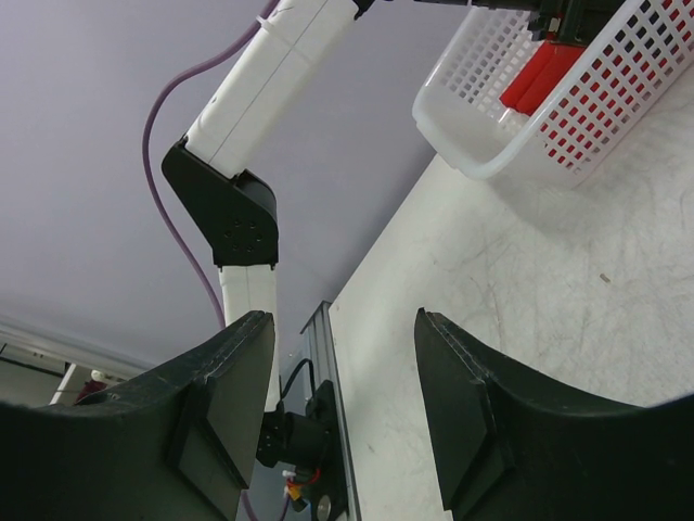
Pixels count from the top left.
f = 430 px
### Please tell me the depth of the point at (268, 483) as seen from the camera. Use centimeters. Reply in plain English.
Depth: 69.6 centimetres.

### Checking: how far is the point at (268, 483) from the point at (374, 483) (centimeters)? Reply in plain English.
Roughly 30.9 centimetres.

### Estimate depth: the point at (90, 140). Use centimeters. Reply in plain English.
The point at (90, 140) sits about 61.9 centimetres away.

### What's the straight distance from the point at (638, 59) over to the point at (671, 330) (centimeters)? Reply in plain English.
The distance is about 20.0 centimetres.

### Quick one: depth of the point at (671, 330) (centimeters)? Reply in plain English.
Estimated at 26.7 centimetres.

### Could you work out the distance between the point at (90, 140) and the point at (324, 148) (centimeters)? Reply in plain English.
Around 34.5 centimetres, point to point.

